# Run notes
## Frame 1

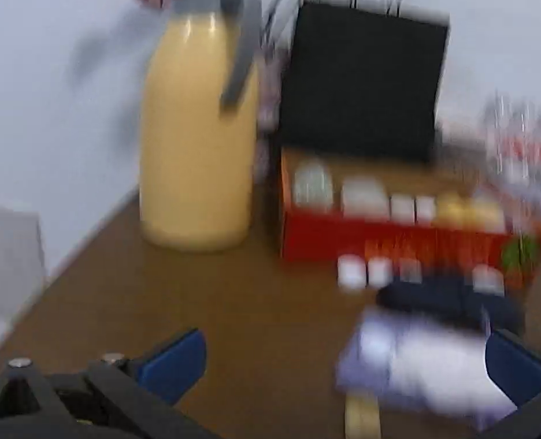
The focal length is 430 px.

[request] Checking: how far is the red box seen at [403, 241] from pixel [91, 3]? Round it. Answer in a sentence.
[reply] The vector from the red box seen at [403, 241] to pixel [91, 3] has a length of 75 cm.
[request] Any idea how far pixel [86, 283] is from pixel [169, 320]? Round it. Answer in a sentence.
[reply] Measured in 3D, the distance from pixel [86, 283] to pixel [169, 320] is 11 cm.
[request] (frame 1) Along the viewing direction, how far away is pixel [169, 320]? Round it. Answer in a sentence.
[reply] Seen from the camera, pixel [169, 320] lies at a depth of 36 cm.
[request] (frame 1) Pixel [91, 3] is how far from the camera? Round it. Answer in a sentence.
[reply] The distance between the lens and pixel [91, 3] is 74 cm.
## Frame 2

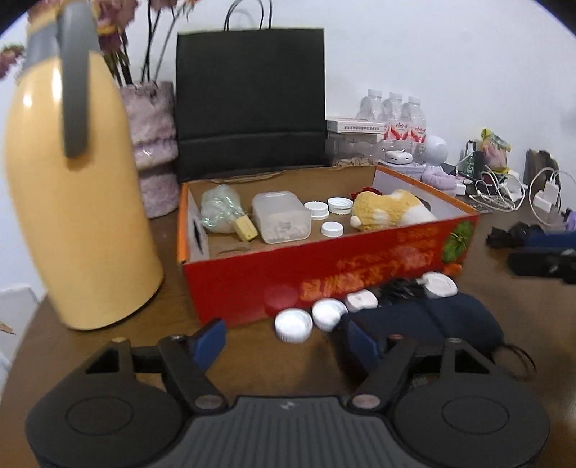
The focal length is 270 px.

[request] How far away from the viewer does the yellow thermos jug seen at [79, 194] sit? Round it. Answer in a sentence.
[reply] The yellow thermos jug seen at [79, 194] appears at a camera distance of 15 cm.
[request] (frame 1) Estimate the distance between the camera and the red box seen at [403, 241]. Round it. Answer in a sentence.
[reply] The scene depth at the red box seen at [403, 241] is 45 cm.
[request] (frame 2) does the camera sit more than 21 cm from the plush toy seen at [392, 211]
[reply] yes
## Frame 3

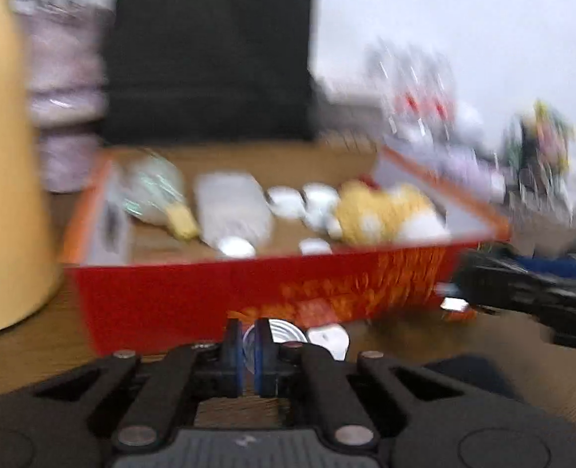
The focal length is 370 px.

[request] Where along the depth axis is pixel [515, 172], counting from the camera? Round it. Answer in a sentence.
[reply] The range from the camera to pixel [515, 172] is 70 cm.
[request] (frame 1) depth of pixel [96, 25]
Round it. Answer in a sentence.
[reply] In camera coordinates, pixel [96, 25] has a depth of 75 cm.
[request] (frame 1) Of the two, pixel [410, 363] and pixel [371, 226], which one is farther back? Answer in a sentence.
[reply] Measured from the camera, the farther of pixel [410, 363] and pixel [371, 226] is pixel [371, 226].
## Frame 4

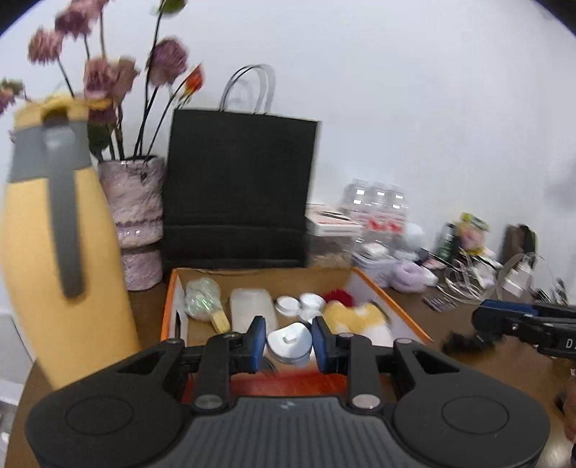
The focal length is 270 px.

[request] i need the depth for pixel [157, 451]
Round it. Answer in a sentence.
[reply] Pixel [157, 451] lies at roughly 4 cm from the camera.
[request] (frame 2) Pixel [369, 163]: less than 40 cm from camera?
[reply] no
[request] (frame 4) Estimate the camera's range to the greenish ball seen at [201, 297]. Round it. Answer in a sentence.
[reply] The greenish ball seen at [201, 297] is at a depth of 37 cm.
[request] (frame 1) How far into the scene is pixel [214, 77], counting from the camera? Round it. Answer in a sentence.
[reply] The camera's distance to pixel [214, 77] comes out to 42 cm.
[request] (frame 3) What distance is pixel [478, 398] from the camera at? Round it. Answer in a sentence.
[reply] The scene depth at pixel [478, 398] is 7 cm.
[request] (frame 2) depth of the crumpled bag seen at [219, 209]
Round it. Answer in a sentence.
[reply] The z-distance from the camera to the crumpled bag seen at [219, 209] is 34 cm.
